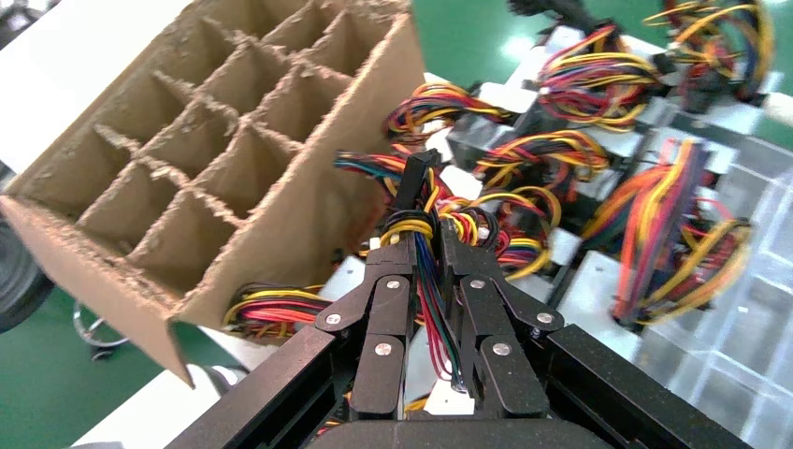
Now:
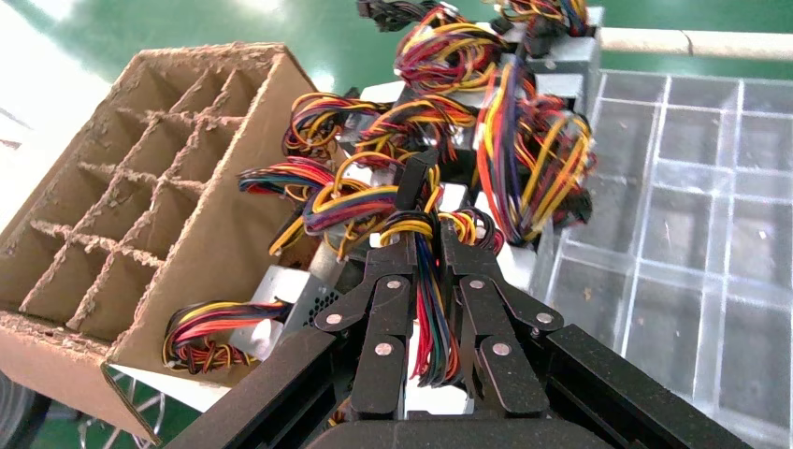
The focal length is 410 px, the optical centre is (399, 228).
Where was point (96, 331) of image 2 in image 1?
[155, 267]
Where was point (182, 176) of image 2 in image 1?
[268, 123]
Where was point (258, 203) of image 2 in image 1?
[342, 177]
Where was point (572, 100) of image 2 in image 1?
[717, 176]
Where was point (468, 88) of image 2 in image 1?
[606, 125]
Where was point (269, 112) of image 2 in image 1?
[378, 80]
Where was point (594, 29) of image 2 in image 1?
[763, 97]
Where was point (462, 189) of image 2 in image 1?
[574, 241]
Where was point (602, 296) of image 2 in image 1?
[657, 367]
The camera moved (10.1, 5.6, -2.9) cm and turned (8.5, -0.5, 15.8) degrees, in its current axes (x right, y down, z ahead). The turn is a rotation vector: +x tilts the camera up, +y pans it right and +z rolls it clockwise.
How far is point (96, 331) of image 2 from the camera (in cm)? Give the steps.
Match in image 1: (155, 267)
Lens distortion: small
Without the rotation = (155, 267) rotated by (-8.5, 0.5, -15.8) degrees = (180, 396)
Shift in x = 180 - 96 = 84 px
Pixels from centre = 180 - 399 = -219 px
Depth = (focal length · move right - pixels from centre · move ahead) / shift = (410 · 10.1 - (-219) · (-2.9)) / 84 = (4141 - 635.1) / 84 = 3505.9 / 84 = 41.7 cm
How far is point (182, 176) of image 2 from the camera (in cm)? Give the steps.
Match in image 1: (268, 123)
Lens distortion: small
Without the rotation = (268, 123) rotated by (-8.5, 0.5, -15.8) degrees = (260, 223)
Shift in x = 260 - 182 = 78 px
Pixels from centre = 260 - 399 = -139 px
Depth = (focal length · move right - pixels from centre · move ahead) / shift = (410 · 10.1 - (-139) · (-2.9)) / 78 = (4141 - 403.1) / 78 = 3737.9 / 78 = 47.9 cm
